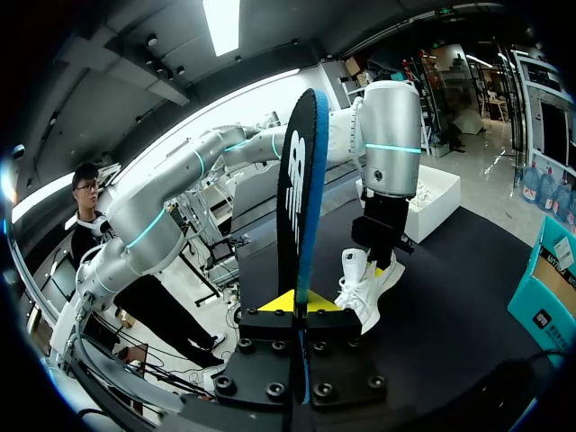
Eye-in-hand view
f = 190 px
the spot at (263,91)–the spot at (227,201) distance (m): 2.83
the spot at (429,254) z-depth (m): 0.52
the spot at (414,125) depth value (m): 0.22
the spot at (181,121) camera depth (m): 3.40
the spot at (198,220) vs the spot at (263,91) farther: spot at (263,91)
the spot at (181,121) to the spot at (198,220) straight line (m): 3.34
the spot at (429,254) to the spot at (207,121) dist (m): 4.88
